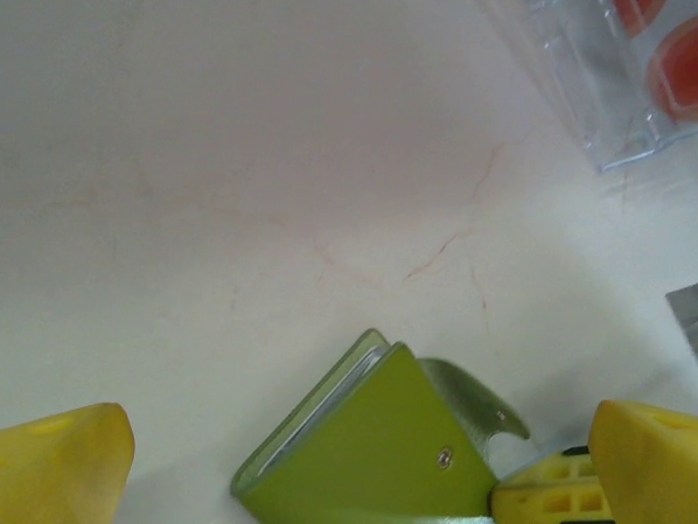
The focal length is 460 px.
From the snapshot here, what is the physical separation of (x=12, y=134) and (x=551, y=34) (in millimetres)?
260

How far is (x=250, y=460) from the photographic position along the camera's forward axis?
0.518ft

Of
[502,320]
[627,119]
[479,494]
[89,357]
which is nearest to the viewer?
[89,357]

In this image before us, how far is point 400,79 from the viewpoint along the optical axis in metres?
0.206

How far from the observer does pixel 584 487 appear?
0.168 metres

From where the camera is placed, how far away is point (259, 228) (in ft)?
0.560

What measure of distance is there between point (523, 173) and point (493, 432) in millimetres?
128

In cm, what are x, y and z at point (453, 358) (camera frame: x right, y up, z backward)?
(4.7, -4.3, -20.5)

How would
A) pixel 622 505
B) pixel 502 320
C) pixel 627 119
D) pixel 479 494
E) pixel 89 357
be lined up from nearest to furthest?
pixel 622 505, pixel 89 357, pixel 479 494, pixel 502 320, pixel 627 119

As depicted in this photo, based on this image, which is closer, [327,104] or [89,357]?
[89,357]

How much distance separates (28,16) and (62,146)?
1.66 inches

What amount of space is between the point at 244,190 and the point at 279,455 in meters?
0.095

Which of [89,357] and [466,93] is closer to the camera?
[89,357]

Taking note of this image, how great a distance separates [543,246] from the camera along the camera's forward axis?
9.30 inches

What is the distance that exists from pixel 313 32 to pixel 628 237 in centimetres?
21.4

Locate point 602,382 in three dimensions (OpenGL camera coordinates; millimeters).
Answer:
(138, -65, -247)

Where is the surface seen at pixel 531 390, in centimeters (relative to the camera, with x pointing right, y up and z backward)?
(8.9, -6.3, -22.4)

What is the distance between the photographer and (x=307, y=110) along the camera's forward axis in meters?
0.184

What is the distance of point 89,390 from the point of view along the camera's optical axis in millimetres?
142

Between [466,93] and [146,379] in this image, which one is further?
[466,93]

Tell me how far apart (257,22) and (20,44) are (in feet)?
0.263

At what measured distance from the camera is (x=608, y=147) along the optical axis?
260mm

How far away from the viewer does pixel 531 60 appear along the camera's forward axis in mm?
246
